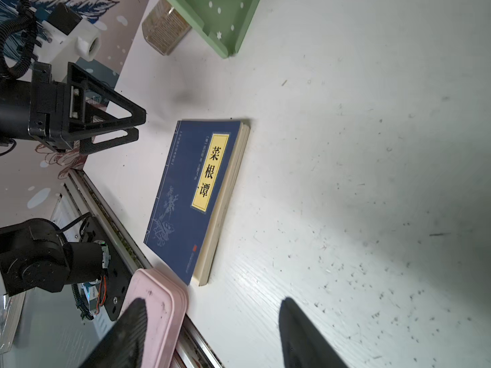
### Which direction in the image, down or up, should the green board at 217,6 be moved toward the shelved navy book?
down

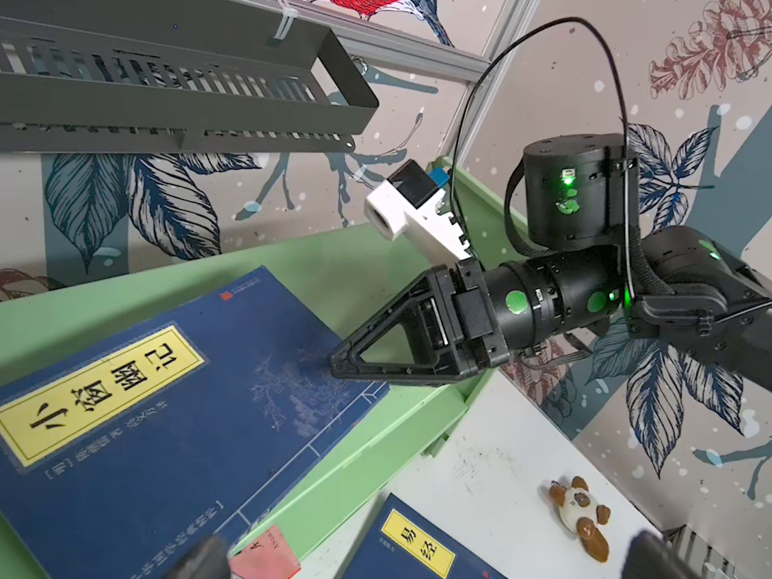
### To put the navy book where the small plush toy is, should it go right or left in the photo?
right

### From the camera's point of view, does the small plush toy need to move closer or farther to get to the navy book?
closer

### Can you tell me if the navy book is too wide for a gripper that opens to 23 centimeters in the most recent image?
no

